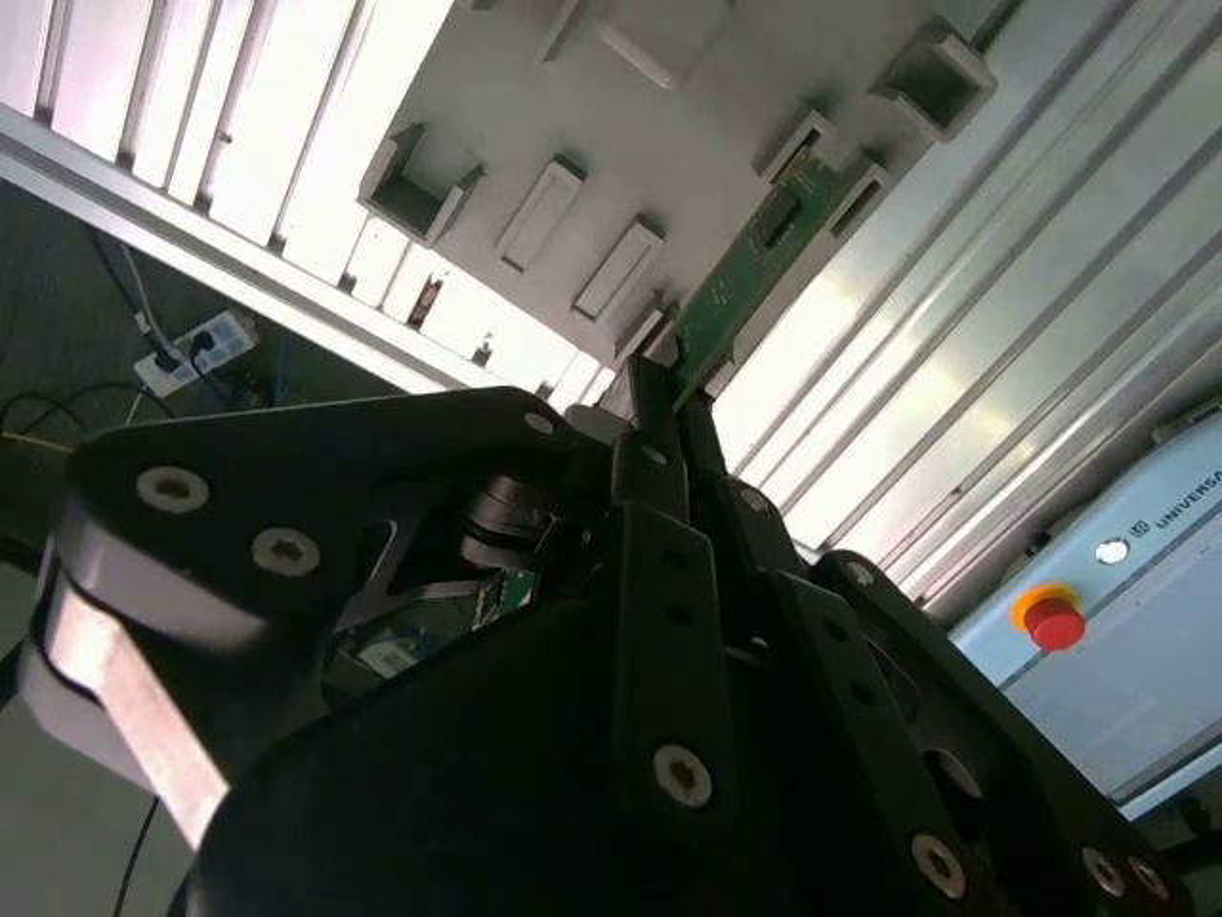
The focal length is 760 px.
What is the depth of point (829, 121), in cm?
33.9
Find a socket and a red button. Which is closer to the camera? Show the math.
Socket: at (235, 335), depth ≈ 130.5 cm
Red button: at (1054, 621), depth ≈ 41.5 cm
Comparison: 41.5 < 130.5
Closer: red button
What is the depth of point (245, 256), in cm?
39.3
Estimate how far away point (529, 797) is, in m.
0.063
